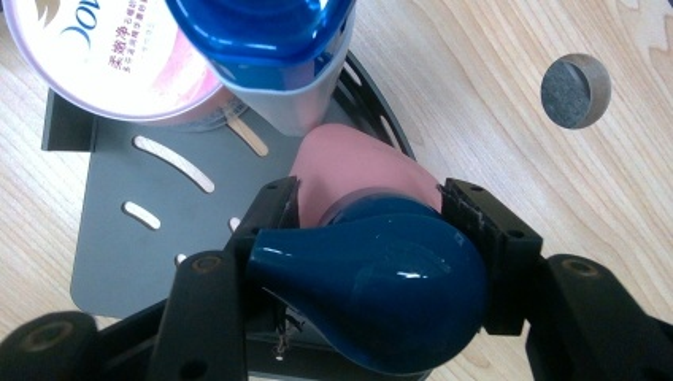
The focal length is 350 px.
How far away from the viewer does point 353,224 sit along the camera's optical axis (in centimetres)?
7.9

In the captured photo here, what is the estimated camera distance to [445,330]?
0.240 ft

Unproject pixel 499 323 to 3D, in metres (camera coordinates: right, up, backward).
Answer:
(0.039, -0.031, -0.081)

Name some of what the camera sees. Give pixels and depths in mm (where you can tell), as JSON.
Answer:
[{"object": "grey slotted tray", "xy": [119, 245], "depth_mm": 214}, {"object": "pink Dove tub", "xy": [119, 54], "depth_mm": 138}, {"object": "blue cap", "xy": [270, 48], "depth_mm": 57}, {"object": "pink bottle", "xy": [357, 170]}]

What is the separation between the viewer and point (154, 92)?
141 millimetres

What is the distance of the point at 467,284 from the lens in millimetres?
74

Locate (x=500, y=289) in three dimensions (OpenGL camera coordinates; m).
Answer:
(0.038, -0.022, -0.078)

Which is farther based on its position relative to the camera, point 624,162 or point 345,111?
point 624,162

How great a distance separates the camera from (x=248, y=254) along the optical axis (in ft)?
0.253

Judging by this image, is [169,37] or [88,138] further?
[88,138]

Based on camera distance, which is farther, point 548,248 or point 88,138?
point 548,248

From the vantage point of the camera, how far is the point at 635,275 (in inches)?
9.73

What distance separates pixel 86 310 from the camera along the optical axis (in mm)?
215

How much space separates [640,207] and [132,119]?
31.9 cm

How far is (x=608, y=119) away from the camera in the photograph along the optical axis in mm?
234

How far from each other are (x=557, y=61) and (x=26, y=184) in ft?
1.136

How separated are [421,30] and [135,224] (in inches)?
8.55

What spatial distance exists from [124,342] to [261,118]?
0.551 ft
